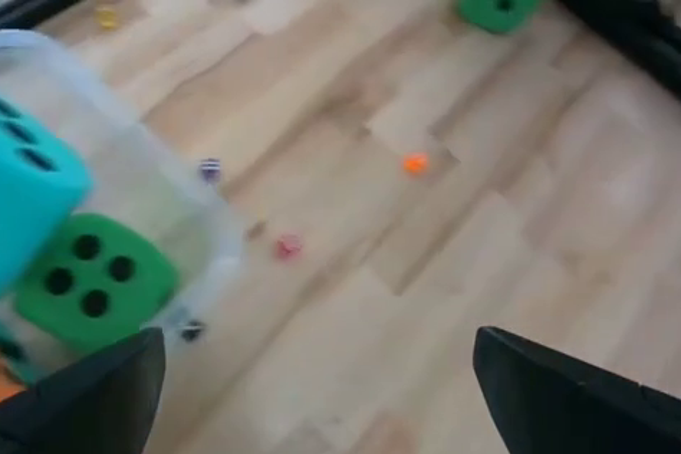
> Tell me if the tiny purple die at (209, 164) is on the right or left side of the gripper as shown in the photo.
left
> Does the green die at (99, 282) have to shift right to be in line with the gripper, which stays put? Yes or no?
yes
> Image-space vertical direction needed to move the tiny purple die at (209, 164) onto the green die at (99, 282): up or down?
down
